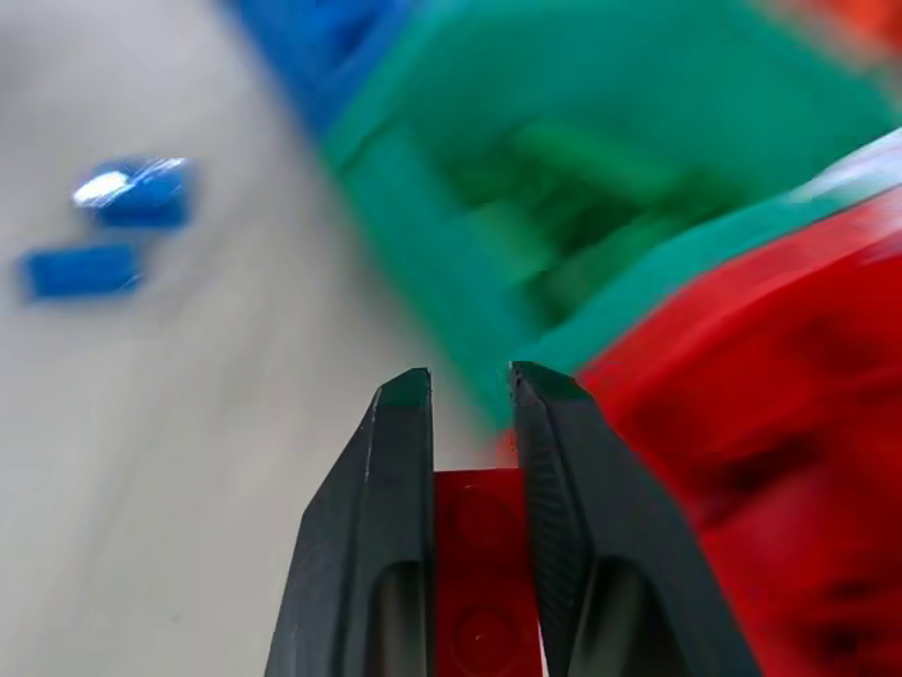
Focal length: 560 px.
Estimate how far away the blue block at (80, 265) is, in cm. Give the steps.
Real size ≈ 1.7 cm
Edge pixels: (79, 248), (84, 297)
Size in pixels = sqrt((84 - 79)^2 + (297 - 248)^2) = 49 px
Distance = focal length * real size / size in pixels = 560 * 1.7 / 49 = 19.4 cm
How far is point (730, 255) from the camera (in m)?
0.121
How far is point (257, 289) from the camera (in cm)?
20.3
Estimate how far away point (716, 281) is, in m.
0.115
